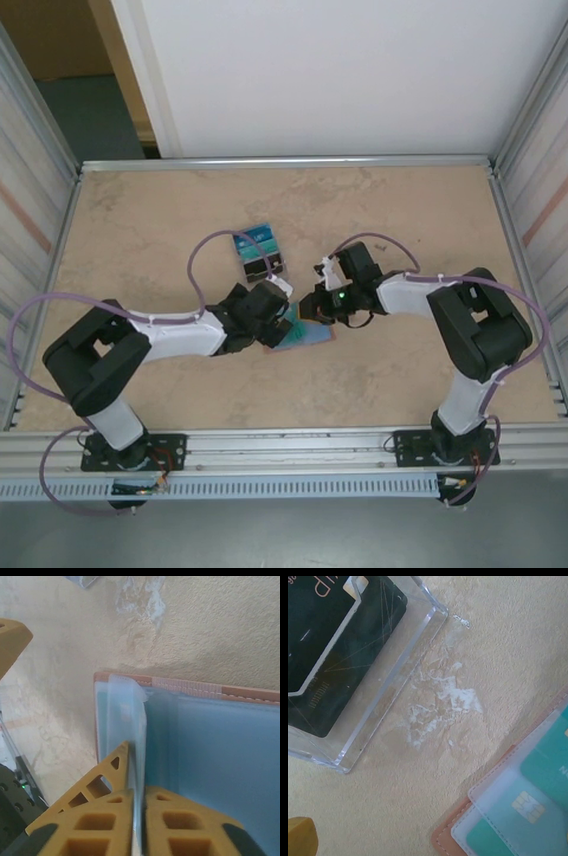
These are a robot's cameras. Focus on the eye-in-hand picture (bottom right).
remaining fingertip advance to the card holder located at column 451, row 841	1.3 cm
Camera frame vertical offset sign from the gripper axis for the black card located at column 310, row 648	Up
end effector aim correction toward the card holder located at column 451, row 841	0.5 cm right / 2.4 cm down
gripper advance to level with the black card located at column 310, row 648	5.3 cm
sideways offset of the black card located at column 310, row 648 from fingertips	6.1 cm left
